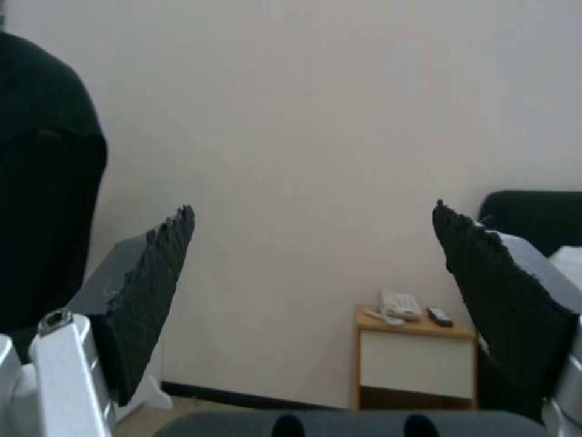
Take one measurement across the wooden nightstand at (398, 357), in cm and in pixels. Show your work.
True span ≈ 39.9 cm
Endpoints: (354, 357), (476, 357)
Span in pixels = 476 - 354 = 122 px
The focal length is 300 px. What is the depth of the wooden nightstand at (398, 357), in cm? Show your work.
Depth = focal length * true span / span in pixels = 300 * 39.9 / 122 = 98.1 cm
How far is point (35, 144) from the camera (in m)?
0.910
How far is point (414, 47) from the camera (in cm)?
135.9
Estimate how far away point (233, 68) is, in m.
1.524
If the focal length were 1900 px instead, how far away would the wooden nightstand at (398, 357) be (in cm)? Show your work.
Depth = focal length * true span / span in pixels = 1900 * 39.9 / 122 = 621.4 cm
